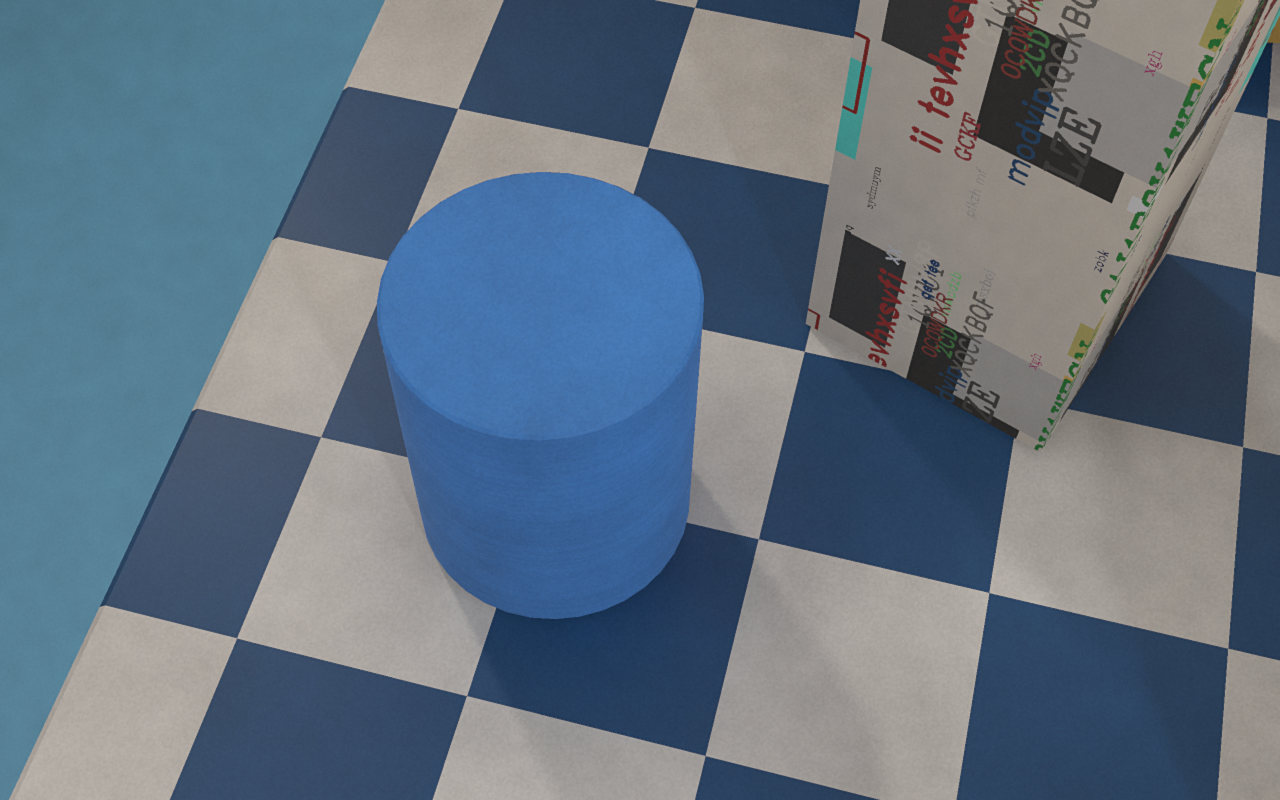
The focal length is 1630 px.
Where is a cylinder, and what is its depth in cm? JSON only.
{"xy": [546, 388], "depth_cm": 29.8}
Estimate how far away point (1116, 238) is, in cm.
31.6
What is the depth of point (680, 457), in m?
0.332
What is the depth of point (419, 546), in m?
0.370
